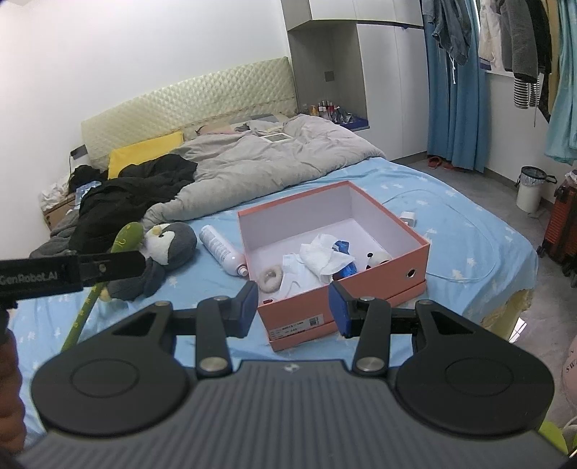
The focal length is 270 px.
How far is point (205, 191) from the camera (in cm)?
88.0
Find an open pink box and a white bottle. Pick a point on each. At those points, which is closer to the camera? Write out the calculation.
Open pink box: at (421, 254), depth ≈ 41.3 cm
White bottle: at (222, 248), depth ≈ 64.6 cm
Depths: 41.3 < 64.6
Closer: open pink box
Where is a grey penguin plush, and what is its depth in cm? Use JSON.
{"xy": [164, 248], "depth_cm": 62.8}
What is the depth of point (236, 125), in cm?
180.0
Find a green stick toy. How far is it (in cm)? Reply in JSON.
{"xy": [124, 240], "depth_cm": 58.1}
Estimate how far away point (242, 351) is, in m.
0.433
